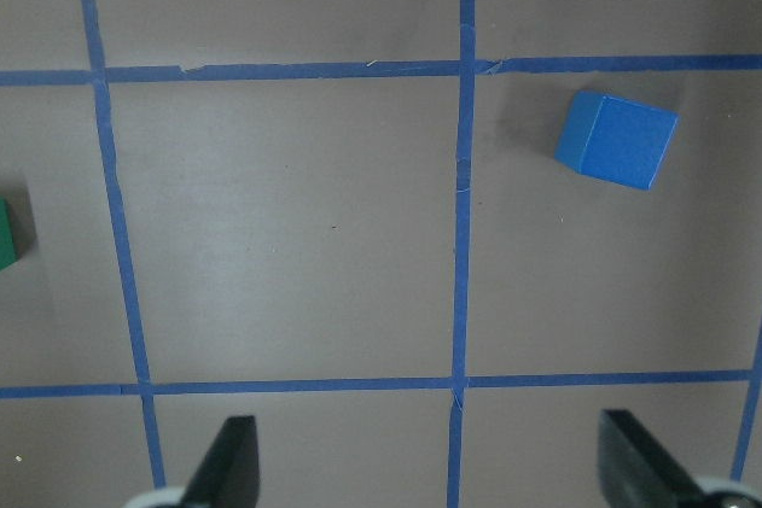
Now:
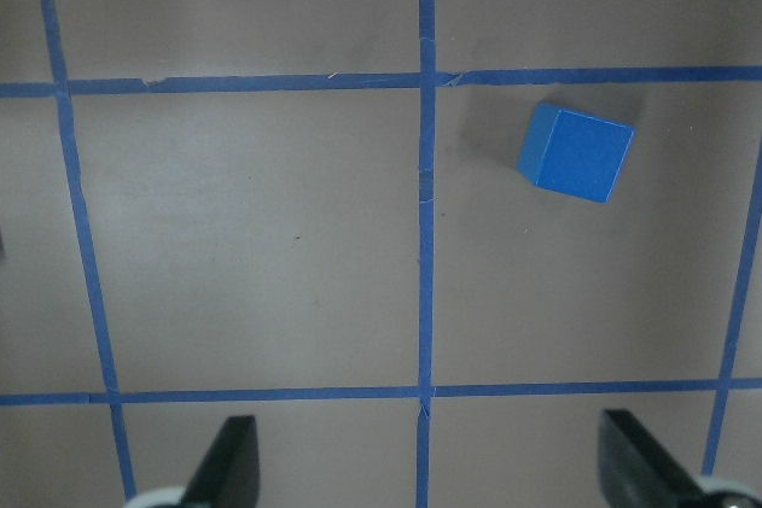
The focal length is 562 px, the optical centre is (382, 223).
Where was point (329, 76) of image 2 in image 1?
[367, 64]
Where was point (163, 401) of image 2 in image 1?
[195, 392]
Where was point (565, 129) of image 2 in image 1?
[610, 116]
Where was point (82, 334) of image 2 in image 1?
[115, 325]
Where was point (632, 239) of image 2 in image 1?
[668, 228]
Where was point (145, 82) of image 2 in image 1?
[183, 70]
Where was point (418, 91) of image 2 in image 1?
[457, 79]
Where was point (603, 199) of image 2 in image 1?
[645, 187]
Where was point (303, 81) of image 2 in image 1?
[342, 69]
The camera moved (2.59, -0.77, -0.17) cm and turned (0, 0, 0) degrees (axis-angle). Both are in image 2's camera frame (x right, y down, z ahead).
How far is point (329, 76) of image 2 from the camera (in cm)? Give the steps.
Match in image 1: (367, 64)
Lens distortion: small
Without the rotation = (367, 64) rotated by (0, 0, 0) degrees = (367, 64)
Disparity in x = 367 − 329 = 38 px
Pixels from centre = 367 − 382 = -15 px
Depth = (focal length × move right − pixels from centre × move ahead) ÷ disparity = (562 × 2.59 − (-15) × (-0.17)) ÷ 38 = (1455.58 − 2.55) ÷ 38 = 1453.03 ÷ 38 = 38.2 cm
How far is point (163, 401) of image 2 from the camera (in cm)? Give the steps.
Match in image 1: (195, 392)
Lens distortion: small
Without the rotation = (195, 392) rotated by (0, 0, 0) degrees = (195, 392)
Disparity in x = 195 − 163 = 32 px
Pixels from centre = 195 − 382 = -187 px
Depth = (focal length × move right − pixels from centre × move ahead) ÷ disparity = (562 × 2.59 − (-187) × (-0.17)) ÷ 32 = (1455.58 − 31.79) ÷ 32 = 1423.79 ÷ 32 = 44.5 cm
